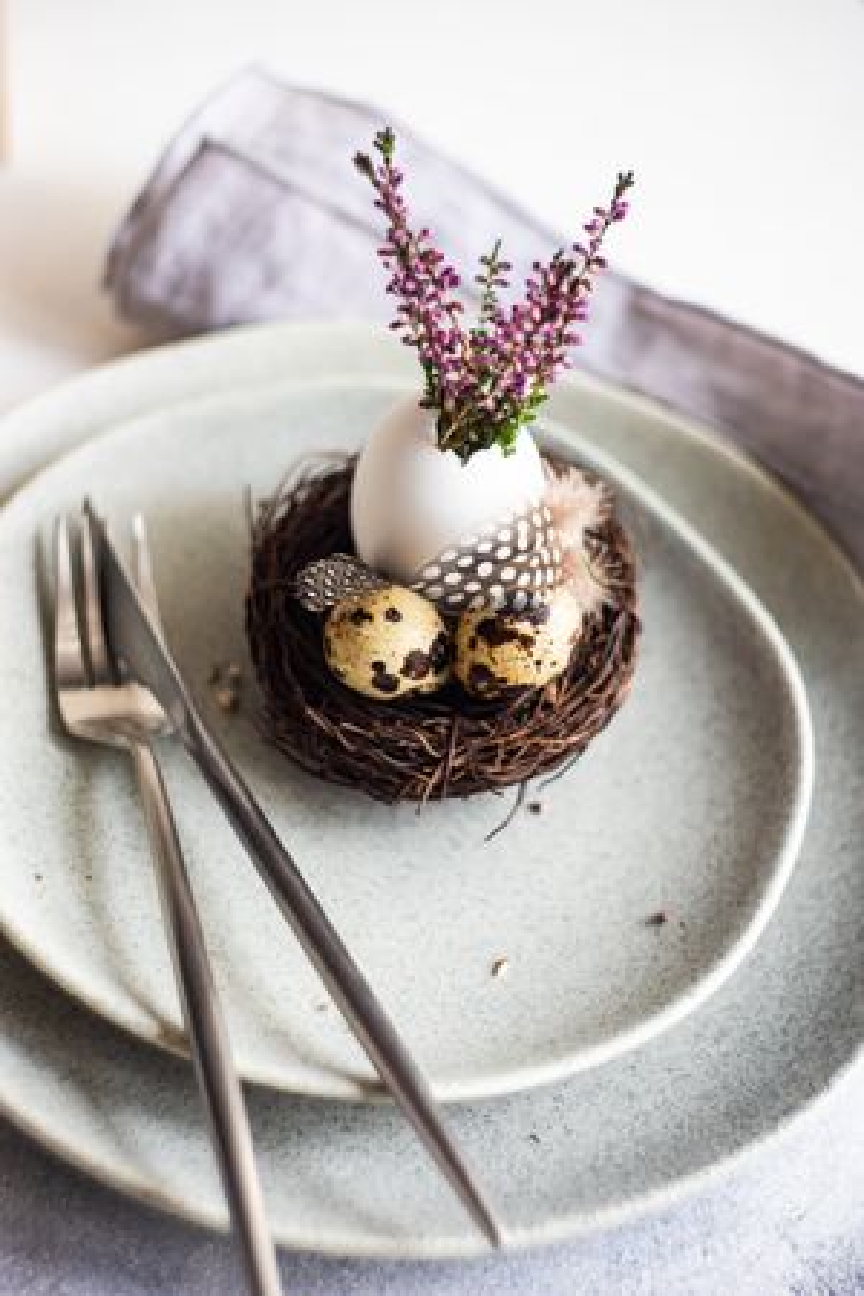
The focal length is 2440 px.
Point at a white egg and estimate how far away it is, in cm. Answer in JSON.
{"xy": [433, 491], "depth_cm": 54.7}
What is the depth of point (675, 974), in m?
0.531
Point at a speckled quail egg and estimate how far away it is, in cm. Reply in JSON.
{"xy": [387, 643], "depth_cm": 53.6}
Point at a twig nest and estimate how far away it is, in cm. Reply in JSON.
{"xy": [421, 718], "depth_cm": 54.4}
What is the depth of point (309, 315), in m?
0.683
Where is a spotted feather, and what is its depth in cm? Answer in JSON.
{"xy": [496, 565], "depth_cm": 54.7}
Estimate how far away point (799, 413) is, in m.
0.654
